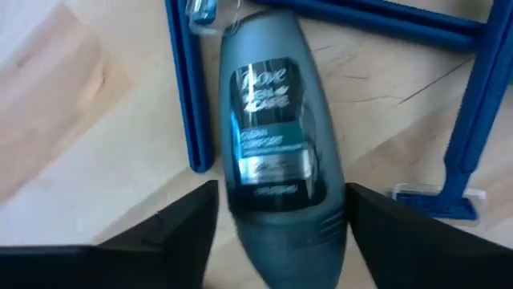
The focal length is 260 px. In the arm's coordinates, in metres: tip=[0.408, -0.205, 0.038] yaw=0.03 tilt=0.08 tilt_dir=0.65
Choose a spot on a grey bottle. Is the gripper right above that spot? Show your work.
Grey bottle: at (276, 144)
Going straight down, the gripper lands at: (282, 192)
Error right in the image: about -0.004 m
Error up in the image: about 0.024 m
Image right, in the arm's axes = (cos(yaw), sin(yaw)) = (cos(0.03), sin(0.03)) = (1.000, 0.030)
Image up, in the arm's axes = (-sin(yaw), cos(yaw)) = (-0.030, 1.000)
Move = error right * image right + error up * image up = -0.004 * (1.000, 0.030) + 0.024 * (-0.030, 1.000) = (-0.005, 0.024) m
Goal = tip + move = (0.408, -0.205) + (-0.005, 0.024) = (0.403, -0.181) m
Length of the move = sqrt((-0.005)^2 + 0.024^2) = 0.025 m
Lined up (within 0.02 m)? 0.025 >= 0.02, so no
